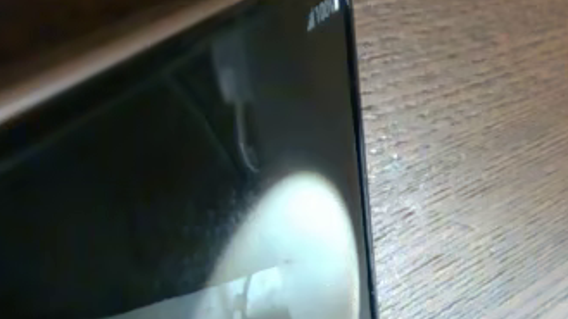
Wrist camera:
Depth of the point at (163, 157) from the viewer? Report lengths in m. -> Around 0.069 m.
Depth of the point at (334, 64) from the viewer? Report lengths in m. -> Around 0.084 m.
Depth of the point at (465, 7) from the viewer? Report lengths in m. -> Around 0.105 m.
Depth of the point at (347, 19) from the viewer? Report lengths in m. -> Around 0.085 m.
